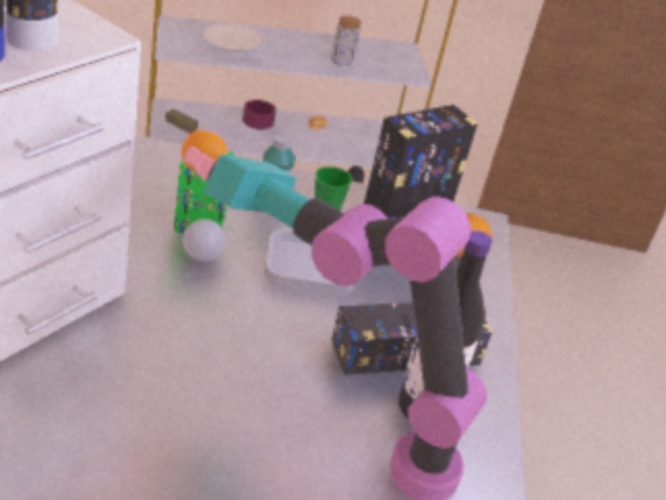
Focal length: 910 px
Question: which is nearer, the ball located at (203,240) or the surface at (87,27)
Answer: surface at (87,27)

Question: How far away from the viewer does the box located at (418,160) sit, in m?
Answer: 1.53

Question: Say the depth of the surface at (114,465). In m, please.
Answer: 1.14

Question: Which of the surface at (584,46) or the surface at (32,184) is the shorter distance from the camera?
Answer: surface at (32,184)

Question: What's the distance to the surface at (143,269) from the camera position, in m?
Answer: 1.42

